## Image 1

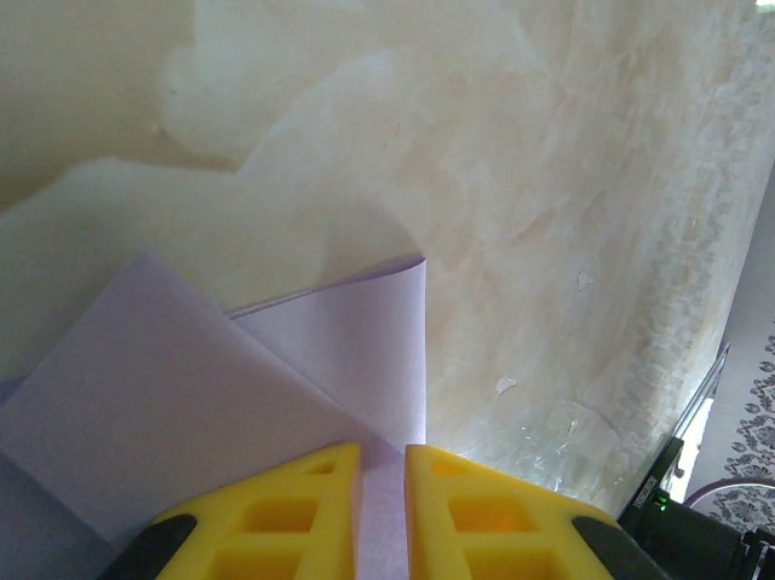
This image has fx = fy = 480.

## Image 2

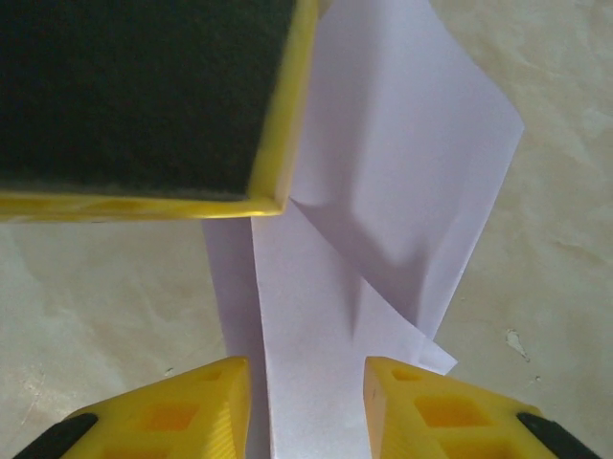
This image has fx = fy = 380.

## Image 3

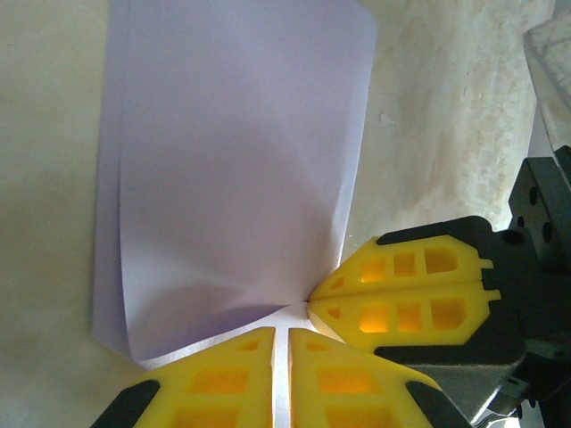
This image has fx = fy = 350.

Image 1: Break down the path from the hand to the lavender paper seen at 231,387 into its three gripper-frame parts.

left by 0.022 metres, up by 0.030 metres, back by 0.013 metres

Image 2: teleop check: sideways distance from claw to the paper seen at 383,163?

right by 0.030 metres

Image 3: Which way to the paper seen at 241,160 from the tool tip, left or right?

left

